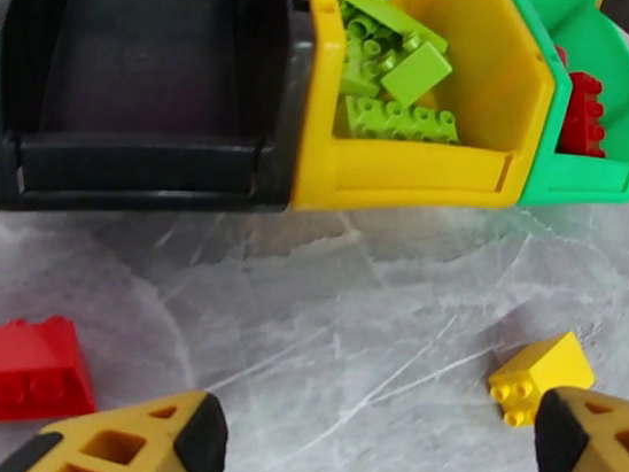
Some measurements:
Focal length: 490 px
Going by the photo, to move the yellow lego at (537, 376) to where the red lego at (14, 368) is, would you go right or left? left
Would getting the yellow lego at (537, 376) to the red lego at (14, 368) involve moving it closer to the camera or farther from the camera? closer
